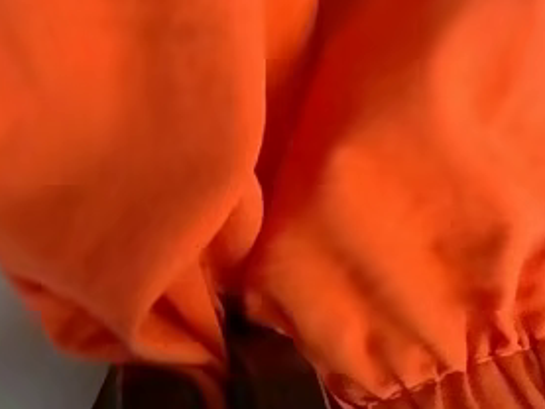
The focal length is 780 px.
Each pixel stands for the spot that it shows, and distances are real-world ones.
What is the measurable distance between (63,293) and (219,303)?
16mm

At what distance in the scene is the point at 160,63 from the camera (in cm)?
7.0

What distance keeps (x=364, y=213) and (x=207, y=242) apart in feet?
0.06

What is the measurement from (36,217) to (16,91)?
0.038ft

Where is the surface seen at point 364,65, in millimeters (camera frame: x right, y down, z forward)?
(9, -14, 84)

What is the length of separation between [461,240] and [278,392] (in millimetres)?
31

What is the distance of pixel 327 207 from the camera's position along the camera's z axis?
3.25 inches

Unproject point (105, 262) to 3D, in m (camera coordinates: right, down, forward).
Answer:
(-0.015, 0.005, 0.071)

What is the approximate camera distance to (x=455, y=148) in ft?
0.28

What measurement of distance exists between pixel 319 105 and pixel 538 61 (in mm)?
23

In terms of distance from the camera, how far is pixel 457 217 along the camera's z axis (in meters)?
0.09

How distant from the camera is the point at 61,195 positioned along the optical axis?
71mm

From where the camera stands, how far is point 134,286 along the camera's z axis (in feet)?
0.23

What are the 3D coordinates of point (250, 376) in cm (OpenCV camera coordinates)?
(-0.2, 1.6, 7.1)

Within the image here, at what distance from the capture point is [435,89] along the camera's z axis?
8.2 cm

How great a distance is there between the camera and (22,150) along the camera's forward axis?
7.0cm

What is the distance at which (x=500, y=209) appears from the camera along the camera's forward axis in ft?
0.29
